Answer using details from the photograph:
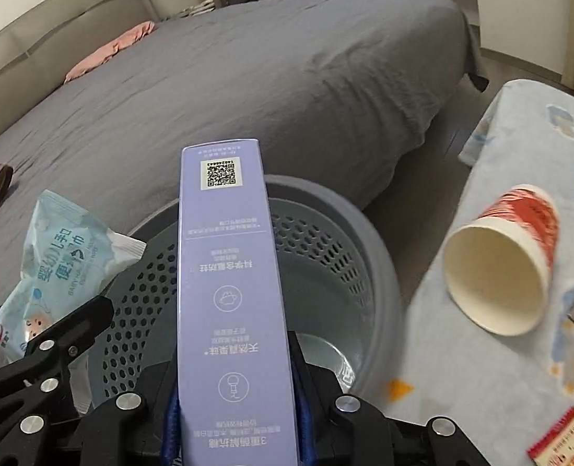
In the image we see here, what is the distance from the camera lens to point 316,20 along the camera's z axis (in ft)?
2.075

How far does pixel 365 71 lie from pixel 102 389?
0.560m

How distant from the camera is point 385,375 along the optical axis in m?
0.152

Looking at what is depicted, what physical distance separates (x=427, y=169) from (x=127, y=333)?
0.899 meters

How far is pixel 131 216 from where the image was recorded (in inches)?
12.39

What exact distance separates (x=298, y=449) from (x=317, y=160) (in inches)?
16.38

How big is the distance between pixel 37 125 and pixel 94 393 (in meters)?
1.233

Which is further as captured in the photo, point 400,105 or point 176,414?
point 400,105

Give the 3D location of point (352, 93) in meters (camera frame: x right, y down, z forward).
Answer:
(0.109, -0.221, 0.468)

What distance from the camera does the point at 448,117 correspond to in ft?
3.455

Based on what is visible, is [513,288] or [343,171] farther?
[343,171]

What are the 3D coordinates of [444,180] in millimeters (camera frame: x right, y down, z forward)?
(467, -163, 861)

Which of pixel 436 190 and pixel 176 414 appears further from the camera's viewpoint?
pixel 436 190

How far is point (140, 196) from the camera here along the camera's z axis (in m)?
0.325

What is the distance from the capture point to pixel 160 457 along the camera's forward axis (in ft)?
0.181

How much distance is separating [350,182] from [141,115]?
14.25 inches

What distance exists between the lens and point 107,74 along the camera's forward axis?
0.999 metres

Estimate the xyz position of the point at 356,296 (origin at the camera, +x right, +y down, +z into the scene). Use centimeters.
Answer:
(6.1, 5.3, 27.0)

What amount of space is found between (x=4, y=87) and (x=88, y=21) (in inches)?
27.24

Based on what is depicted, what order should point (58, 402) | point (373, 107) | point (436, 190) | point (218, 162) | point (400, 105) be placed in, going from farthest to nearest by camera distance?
1. point (436, 190)
2. point (400, 105)
3. point (373, 107)
4. point (218, 162)
5. point (58, 402)

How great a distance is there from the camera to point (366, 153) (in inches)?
21.09

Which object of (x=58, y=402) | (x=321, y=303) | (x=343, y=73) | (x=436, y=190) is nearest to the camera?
(x=58, y=402)

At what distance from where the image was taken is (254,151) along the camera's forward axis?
125mm
